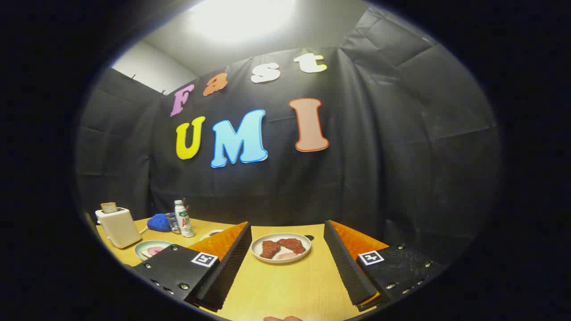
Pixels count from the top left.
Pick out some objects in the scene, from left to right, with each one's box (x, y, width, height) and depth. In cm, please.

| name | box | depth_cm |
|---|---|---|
| pink letter | [170, 84, 24, 33] | 87.7 |
| white bottle | [174, 200, 20, 38] | 45.7 |
| yellow letter | [176, 116, 30, 44] | 79.8 |
| orange letter | [203, 73, 25, 23] | 80.7 |
| blue letter | [211, 109, 57, 59] | 69.0 |
| white plate | [250, 233, 61, 30] | 41.3 |
| brown meat piece | [260, 240, 21, 19] | 40.6 |
| brown meat piece | [277, 238, 29, 16] | 41.7 |
| orange letter | [289, 98, 40, 54] | 64.8 |
| yellow letter | [294, 53, 33, 20] | 69.4 |

